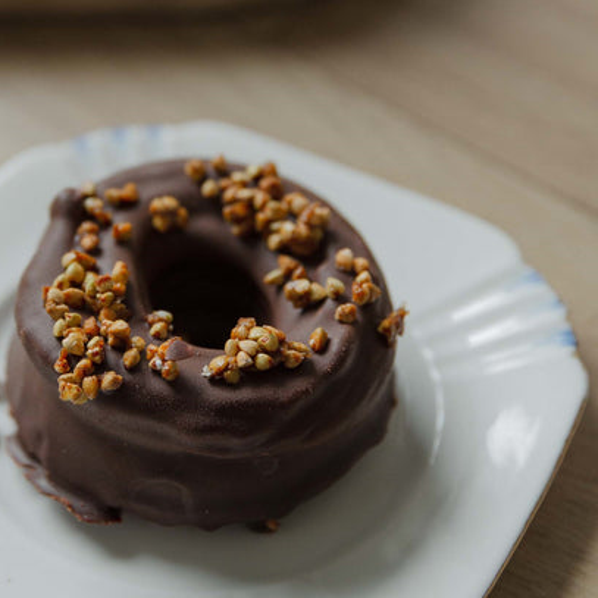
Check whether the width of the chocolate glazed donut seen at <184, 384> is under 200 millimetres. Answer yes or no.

yes

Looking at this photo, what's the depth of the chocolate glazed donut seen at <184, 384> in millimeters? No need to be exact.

380

